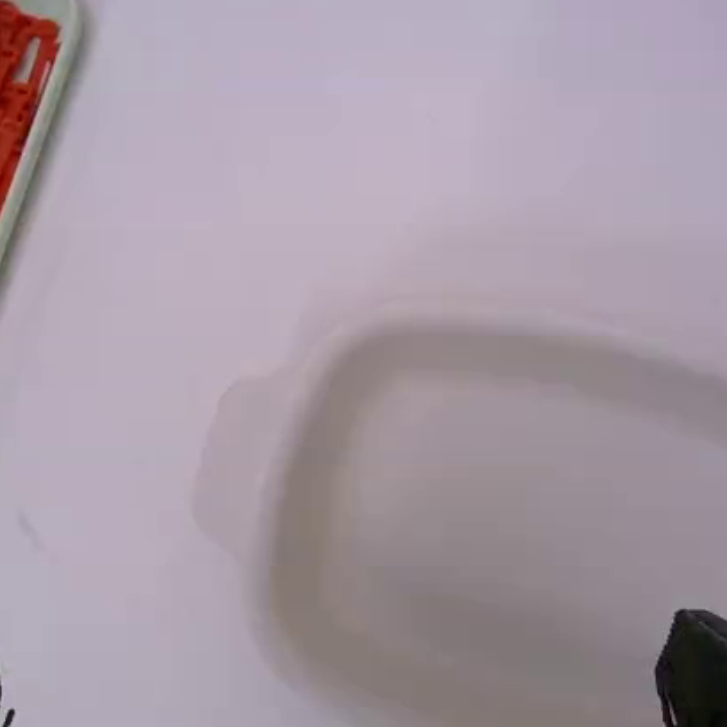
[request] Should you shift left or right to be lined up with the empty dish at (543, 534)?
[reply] right
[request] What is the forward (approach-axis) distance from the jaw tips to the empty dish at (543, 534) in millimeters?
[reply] 139
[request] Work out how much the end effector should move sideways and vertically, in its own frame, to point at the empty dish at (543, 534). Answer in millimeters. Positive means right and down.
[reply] (77, 83)
